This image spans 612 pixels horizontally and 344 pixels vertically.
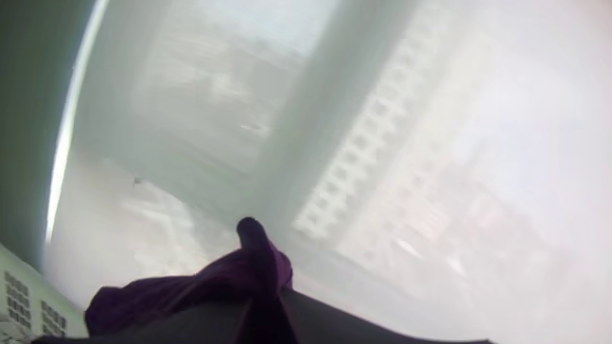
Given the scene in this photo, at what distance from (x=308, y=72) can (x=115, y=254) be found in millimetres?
628

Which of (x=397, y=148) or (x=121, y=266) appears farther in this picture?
(x=121, y=266)

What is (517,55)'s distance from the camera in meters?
0.494

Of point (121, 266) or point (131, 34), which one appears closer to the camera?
point (131, 34)

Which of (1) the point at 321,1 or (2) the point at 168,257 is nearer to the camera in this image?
(1) the point at 321,1

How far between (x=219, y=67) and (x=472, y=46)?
460 mm

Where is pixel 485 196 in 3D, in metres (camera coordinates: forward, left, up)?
(0.595, -0.370, -0.039)

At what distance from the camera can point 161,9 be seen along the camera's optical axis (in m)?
0.526

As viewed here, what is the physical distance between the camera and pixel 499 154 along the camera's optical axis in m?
0.561

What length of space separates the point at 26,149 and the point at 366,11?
87.2 cm

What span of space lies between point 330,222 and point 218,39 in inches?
16.00

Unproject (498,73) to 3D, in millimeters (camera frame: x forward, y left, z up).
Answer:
(513, -360, 191)

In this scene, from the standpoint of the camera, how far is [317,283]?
67.7 centimetres

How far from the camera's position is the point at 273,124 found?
583 mm

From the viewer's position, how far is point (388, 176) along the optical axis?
1.962ft

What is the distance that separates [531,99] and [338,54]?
1.267 feet

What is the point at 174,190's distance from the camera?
0.632 meters

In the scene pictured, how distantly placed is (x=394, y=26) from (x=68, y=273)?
3.378 feet

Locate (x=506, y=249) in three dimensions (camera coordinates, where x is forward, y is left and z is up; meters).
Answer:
(0.632, -0.467, -0.159)

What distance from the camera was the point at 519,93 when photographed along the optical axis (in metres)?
0.516

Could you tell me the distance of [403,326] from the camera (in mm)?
708
